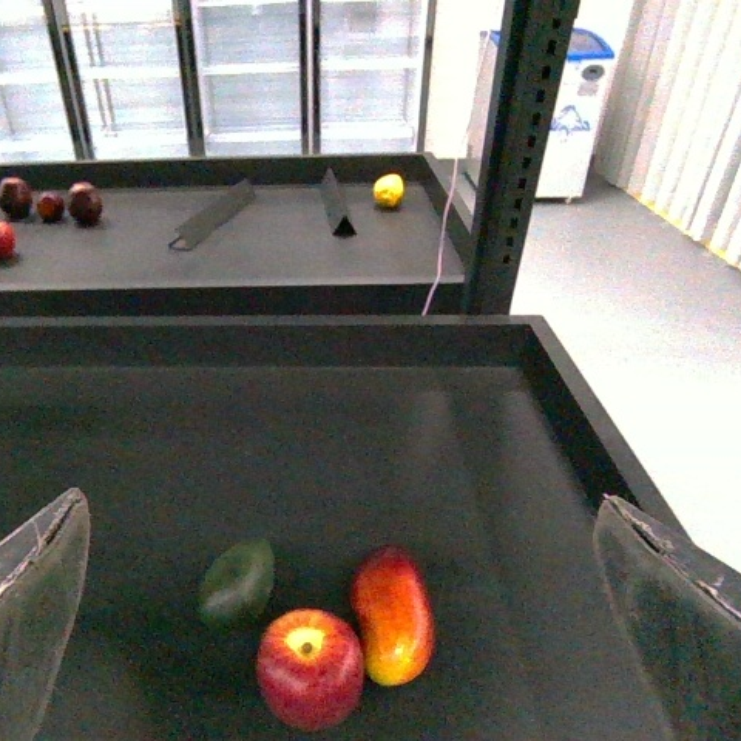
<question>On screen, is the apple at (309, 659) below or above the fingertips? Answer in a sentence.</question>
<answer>The apple at (309, 659) appears below the fingertips in the photo.</answer>
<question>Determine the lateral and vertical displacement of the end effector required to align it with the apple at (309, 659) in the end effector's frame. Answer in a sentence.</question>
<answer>To center the apple at (309, 659) on the tool axis, the gripper moves 0.005 m to the right and 0.328 m down.</answer>
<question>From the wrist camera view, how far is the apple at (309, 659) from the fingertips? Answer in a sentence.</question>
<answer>The apple at (309, 659) is located 0.387 m from the end effector's fingertips.</answer>
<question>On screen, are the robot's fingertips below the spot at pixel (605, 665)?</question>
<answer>No.</answer>
